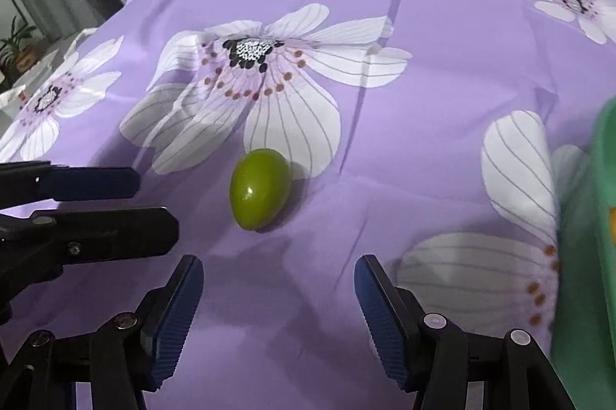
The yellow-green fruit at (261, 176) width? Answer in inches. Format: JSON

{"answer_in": 1.2}

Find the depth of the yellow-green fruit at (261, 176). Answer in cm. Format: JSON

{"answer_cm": 16.2}

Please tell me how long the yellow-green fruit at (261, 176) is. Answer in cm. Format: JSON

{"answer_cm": 4.5}

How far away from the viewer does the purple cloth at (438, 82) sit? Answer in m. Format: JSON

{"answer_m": 0.180}

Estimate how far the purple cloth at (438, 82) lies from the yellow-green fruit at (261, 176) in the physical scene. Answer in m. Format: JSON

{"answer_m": 0.132}

